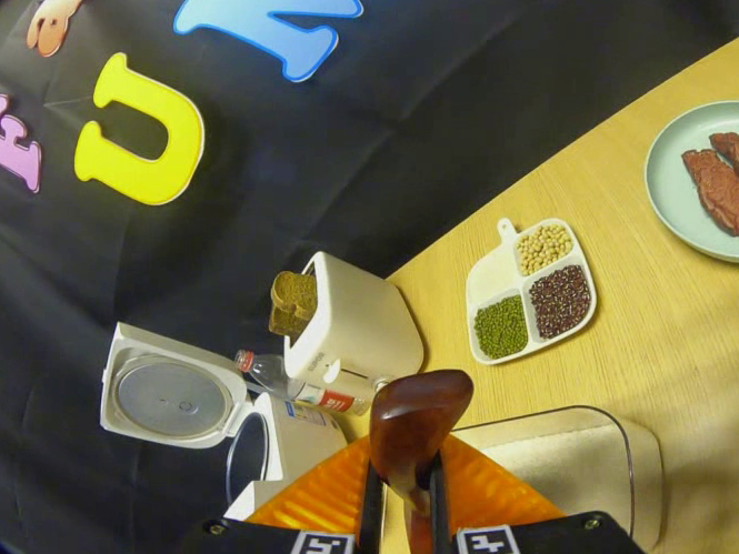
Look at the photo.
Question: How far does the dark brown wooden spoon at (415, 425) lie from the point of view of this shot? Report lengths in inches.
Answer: Its depth is about 3.6in.

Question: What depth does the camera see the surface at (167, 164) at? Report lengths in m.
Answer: About 0.545m from the camera.

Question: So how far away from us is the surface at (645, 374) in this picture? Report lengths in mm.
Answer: Maybe 213mm.

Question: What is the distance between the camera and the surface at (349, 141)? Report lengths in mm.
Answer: It's 524mm away.

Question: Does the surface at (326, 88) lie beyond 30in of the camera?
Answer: No

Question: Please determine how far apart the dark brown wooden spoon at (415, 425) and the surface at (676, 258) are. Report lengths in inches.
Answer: approx 11.7in

